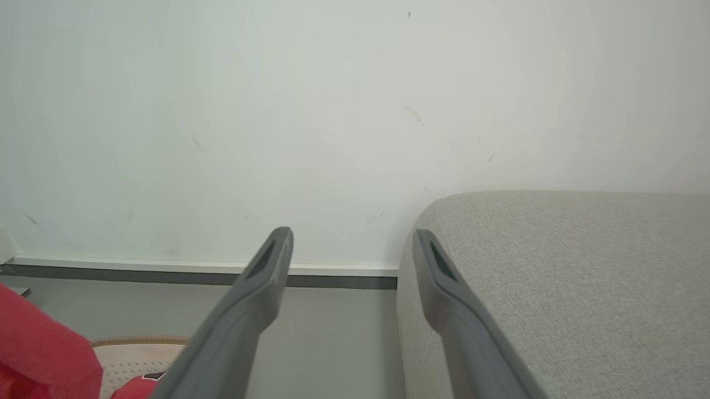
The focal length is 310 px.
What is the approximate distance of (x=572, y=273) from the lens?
0.291 meters

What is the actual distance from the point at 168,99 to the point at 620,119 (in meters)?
0.843

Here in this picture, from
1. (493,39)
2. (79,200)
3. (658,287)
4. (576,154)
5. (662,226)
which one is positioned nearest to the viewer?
(658,287)

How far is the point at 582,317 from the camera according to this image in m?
0.248

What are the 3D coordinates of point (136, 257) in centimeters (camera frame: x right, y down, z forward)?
(-54.6, 14.6, 74.7)

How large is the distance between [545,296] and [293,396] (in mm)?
461

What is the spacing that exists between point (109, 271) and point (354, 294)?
63.4 centimetres

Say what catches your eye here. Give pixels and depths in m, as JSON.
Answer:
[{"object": "large light grey fabric sofa", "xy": [583, 294], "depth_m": 0.267}]

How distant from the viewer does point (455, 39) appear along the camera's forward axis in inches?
20.28

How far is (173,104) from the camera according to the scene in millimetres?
577

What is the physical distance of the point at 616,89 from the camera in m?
0.534

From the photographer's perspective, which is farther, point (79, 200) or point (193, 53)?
point (79, 200)

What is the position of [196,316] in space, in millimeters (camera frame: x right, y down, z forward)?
(-364, 268, 681)

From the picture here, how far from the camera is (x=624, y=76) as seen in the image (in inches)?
20.62

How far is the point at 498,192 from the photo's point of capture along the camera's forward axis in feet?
1.562

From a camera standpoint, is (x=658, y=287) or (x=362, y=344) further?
(x=362, y=344)

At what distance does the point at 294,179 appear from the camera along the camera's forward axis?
2.099ft

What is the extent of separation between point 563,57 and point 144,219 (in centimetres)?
90.4
